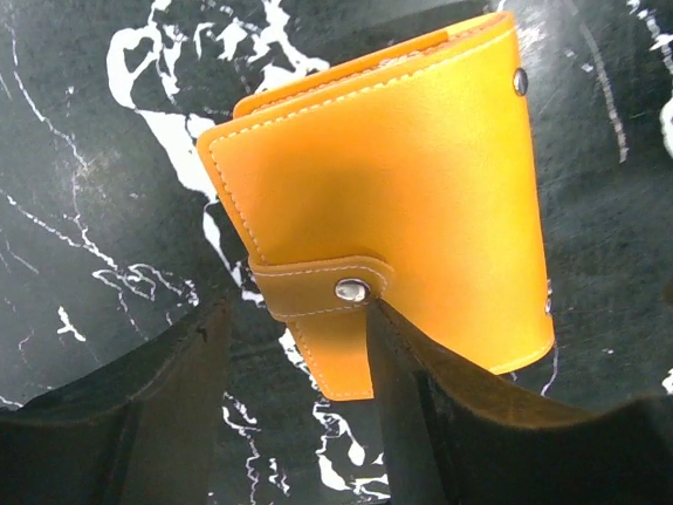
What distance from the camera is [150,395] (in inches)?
3.02

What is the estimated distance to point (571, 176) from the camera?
0.489 feet

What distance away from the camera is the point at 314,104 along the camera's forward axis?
0.384 feet

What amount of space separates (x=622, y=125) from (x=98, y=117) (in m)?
0.143

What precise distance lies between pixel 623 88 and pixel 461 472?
0.117 meters

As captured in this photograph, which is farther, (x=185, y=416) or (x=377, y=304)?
(x=377, y=304)

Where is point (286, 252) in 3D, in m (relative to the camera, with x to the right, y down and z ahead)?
(-0.014, 0.000, 0.138)

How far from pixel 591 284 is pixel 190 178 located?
132mm

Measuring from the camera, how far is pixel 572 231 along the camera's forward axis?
0.159 metres

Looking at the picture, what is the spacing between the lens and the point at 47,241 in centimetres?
15.6

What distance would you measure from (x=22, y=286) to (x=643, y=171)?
198 mm

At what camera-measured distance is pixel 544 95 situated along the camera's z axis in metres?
0.136

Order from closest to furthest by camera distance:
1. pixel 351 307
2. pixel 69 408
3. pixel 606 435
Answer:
pixel 606 435 < pixel 69 408 < pixel 351 307

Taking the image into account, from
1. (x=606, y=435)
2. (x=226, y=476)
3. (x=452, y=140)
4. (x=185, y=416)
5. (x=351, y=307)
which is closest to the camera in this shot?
(x=606, y=435)

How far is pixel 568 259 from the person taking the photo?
16.5 centimetres

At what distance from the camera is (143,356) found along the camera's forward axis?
9.6 cm

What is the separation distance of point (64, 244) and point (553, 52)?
152 millimetres

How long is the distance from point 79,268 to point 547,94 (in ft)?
0.494

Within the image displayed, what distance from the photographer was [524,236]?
14.1 cm

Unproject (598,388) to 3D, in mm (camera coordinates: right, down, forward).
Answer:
(99, 51, 197)

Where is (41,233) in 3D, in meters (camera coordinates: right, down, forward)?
(-0.094, -0.006, 0.154)

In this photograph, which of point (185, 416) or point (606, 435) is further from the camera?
point (185, 416)
